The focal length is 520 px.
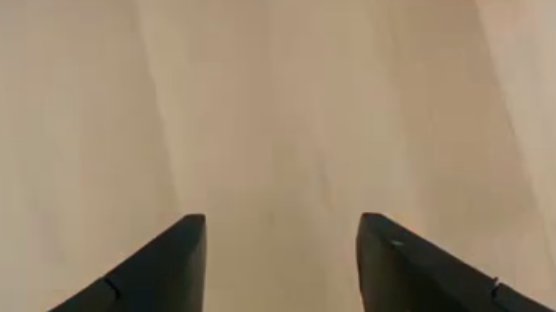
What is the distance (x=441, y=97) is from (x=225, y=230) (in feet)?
0.334

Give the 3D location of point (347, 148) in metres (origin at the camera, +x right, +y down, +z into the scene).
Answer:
(0.027, -0.003, 0.207)

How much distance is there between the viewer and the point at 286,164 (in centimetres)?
20.2

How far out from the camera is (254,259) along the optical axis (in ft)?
0.641

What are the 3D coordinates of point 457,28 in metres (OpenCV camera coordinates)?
(0.074, -0.053, 0.221)

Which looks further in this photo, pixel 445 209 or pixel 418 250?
pixel 445 209

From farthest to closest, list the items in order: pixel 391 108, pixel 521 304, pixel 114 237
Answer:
1. pixel 391 108
2. pixel 114 237
3. pixel 521 304

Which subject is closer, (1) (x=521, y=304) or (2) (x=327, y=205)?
(1) (x=521, y=304)

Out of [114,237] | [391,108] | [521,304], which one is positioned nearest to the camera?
[521,304]

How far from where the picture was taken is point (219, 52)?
0.204 meters

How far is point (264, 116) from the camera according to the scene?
0.203 meters

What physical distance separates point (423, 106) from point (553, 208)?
0.215ft

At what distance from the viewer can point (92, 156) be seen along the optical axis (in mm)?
191

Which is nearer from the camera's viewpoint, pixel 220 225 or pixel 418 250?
pixel 418 250

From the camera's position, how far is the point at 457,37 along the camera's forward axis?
22.0 cm

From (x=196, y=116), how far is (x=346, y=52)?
0.216 feet

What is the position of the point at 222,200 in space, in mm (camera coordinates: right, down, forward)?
(-21, 17, 197)

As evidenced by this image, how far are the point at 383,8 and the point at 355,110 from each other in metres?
0.045

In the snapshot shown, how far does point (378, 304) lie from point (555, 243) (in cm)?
15.1

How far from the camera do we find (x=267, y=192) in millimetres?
200

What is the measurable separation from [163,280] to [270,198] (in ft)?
0.419

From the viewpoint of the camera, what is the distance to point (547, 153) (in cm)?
21.9

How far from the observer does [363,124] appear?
8.23 inches
